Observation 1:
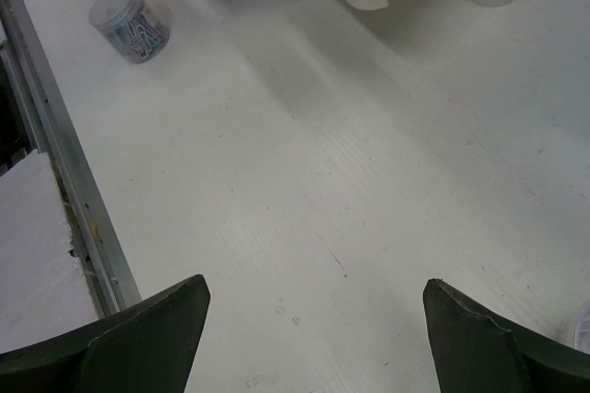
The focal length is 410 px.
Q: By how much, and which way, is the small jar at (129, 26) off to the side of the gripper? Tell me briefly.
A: Best guess: 0.206 metres left.
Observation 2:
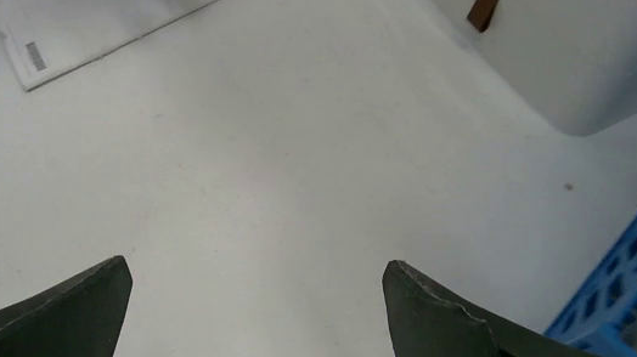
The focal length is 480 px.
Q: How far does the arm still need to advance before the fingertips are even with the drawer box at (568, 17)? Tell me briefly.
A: The drawer box at (568, 17) is 0.262 metres ahead.
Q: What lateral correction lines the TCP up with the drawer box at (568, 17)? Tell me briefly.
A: That's 0.225 metres right.
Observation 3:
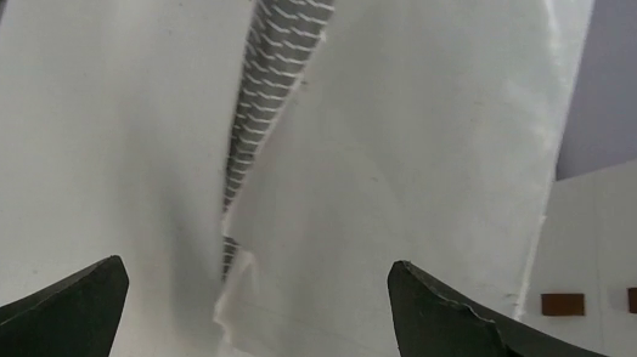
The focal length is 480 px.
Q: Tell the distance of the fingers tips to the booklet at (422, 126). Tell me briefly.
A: 0.115 metres away.
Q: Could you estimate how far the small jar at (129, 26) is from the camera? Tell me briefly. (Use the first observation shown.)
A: Close to 0.416 metres.
